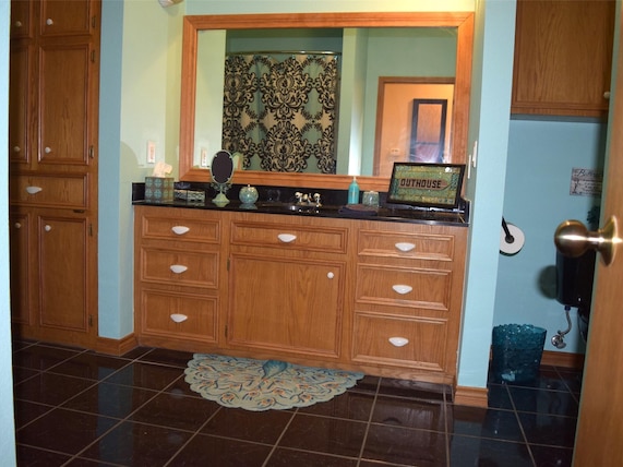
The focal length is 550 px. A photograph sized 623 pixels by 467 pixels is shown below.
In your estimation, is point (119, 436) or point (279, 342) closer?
point (119, 436)

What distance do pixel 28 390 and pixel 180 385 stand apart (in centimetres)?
68

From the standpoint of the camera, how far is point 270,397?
2.57 meters

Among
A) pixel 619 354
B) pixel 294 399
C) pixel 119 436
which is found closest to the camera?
pixel 619 354

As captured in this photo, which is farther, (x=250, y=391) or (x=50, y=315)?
(x=50, y=315)

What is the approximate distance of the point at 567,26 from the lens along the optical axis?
9.21 ft

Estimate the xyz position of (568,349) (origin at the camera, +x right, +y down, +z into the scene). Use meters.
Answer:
(1.50, 0.68, 3.22)

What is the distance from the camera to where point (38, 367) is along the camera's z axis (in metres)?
2.82

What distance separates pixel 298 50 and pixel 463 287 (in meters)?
1.77

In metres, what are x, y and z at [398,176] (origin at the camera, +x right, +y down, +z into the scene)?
(0.51, -0.34, 3.24)

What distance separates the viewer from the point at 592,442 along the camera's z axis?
0.85 metres

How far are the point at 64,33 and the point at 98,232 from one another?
1089mm

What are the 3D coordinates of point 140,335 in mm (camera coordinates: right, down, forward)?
(-995, 592, 3204)

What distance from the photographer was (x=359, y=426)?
2351mm

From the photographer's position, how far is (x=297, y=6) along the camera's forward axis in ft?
11.0

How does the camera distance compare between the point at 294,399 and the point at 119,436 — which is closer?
the point at 119,436

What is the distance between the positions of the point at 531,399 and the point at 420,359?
57 cm

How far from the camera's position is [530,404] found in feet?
8.78

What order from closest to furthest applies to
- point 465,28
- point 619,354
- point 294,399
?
point 619,354 < point 294,399 < point 465,28

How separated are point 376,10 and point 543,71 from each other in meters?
1.02

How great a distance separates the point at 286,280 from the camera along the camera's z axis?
2.94 m

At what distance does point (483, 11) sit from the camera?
257 centimetres

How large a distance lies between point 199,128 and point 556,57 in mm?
2120
